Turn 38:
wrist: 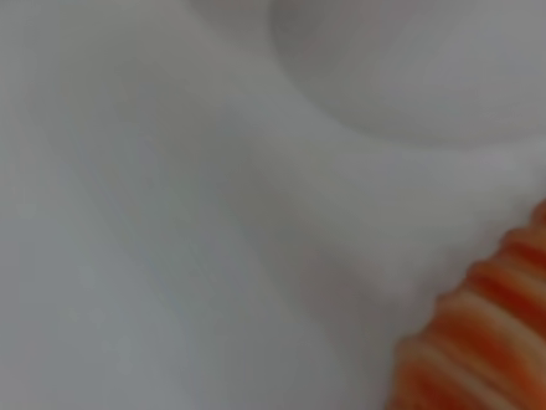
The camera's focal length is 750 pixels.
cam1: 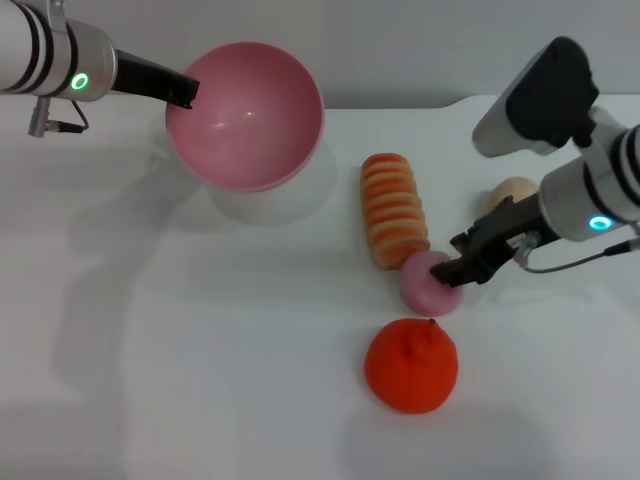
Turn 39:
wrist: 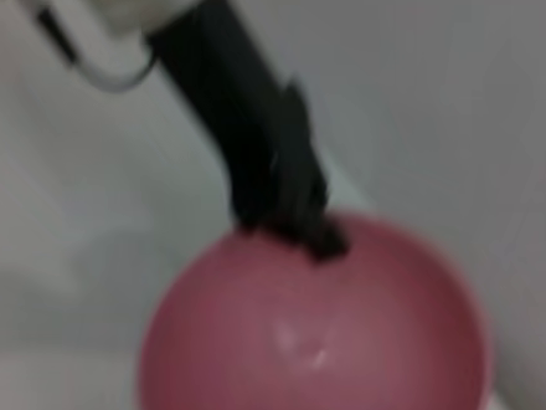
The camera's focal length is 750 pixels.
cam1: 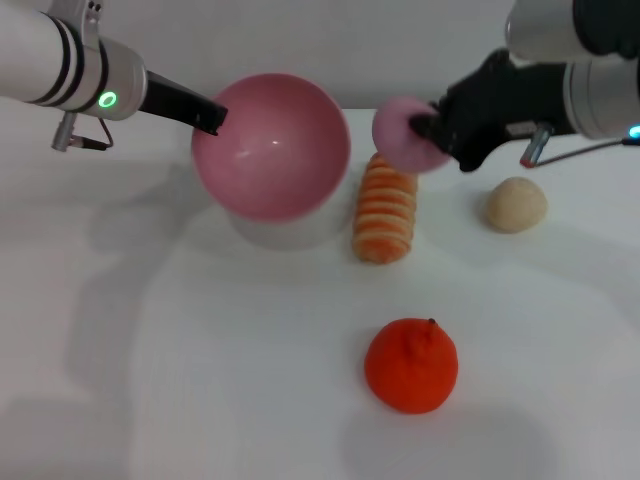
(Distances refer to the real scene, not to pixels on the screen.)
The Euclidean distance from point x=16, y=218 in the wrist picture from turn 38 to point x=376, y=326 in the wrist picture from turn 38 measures 0.15 m.
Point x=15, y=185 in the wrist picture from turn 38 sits 0.31 m from the camera.
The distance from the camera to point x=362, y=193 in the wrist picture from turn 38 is 0.28 m.
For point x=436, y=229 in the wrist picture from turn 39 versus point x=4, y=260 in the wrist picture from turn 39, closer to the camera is point x=4, y=260 in the wrist picture from turn 39.
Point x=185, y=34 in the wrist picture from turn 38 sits 0.35 m from the camera.
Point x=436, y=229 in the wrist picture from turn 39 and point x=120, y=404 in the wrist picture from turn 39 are 0.26 m apart.
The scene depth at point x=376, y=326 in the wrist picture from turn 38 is 0.26 m.
